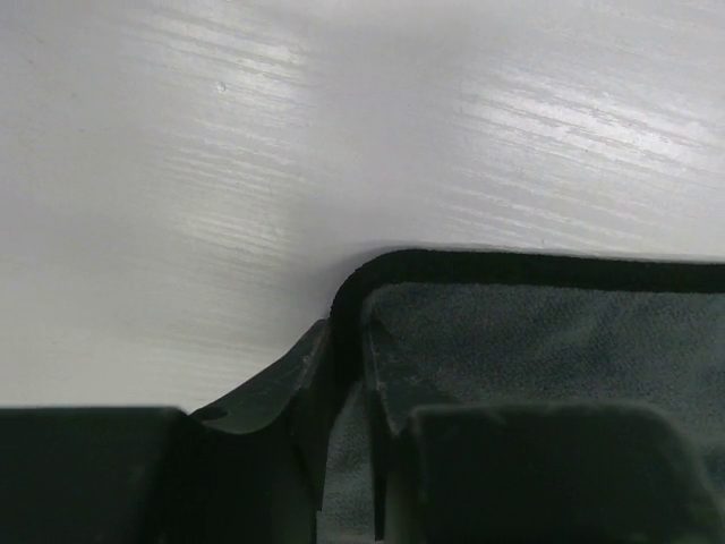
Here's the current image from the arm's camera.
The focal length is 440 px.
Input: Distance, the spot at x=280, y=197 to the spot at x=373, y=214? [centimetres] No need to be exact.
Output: That's roughly 3 cm.
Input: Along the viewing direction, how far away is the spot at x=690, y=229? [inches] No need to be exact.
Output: Maybe 5 in.
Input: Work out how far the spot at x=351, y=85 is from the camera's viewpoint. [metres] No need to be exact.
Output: The camera is 0.12 m from the spot at x=351, y=85.
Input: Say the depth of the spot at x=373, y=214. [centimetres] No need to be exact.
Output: The spot at x=373, y=214 sits about 13 cm away.
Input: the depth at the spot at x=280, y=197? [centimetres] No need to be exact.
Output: 13 cm, roughly.
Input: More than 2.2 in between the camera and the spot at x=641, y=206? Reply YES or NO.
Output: YES
